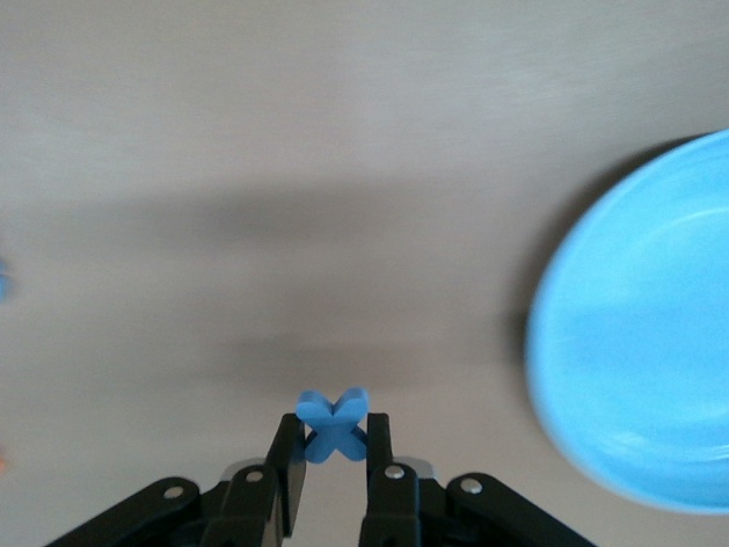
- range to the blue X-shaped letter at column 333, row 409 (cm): 15.0
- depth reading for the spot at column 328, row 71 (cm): 21.4
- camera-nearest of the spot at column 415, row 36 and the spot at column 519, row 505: spot at column 519, row 505
